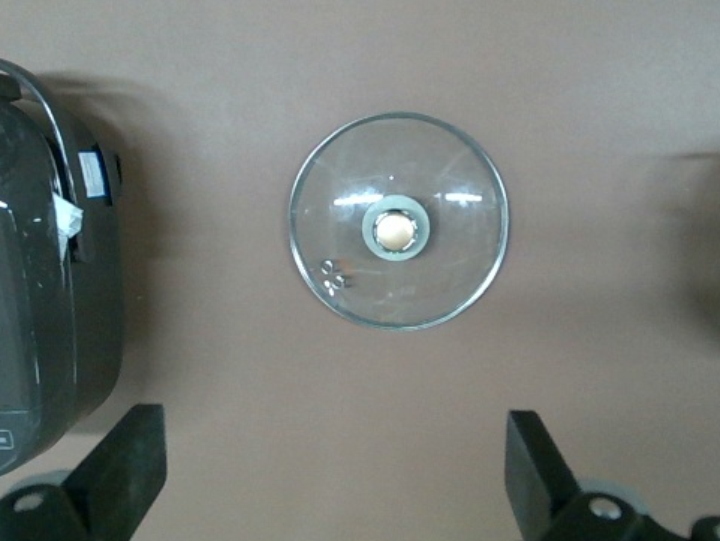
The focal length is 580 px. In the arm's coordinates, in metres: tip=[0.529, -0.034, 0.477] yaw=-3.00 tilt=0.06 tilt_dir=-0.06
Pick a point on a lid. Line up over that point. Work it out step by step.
Lid: at (400, 201)
Where the gripper would land: (388, 251)
Offset right in the image: about 0.012 m
Offset up in the image: about 0.050 m
Image right, in the arm's axes = (cos(yaw), sin(yaw)) = (cos(-3.00), sin(-3.00)) = (-0.990, -0.141)
Image up, in the arm's axes = (-sin(yaw), cos(yaw)) = (0.141, -0.990)
Move = offset right * image right + offset up * image up = 0.012 * (-0.990, -0.141) + 0.050 * (0.141, -0.990) = (-0.005, -0.051) m
Goal = tip + move = (0.529, -0.034) + (-0.005, -0.051) = (0.524, -0.085) m
Length of the move = sqrt((-0.005)^2 + (-0.051)^2) = 0.051 m
Lined up already (within 0.02 m)? 0.051 >= 0.02, so no
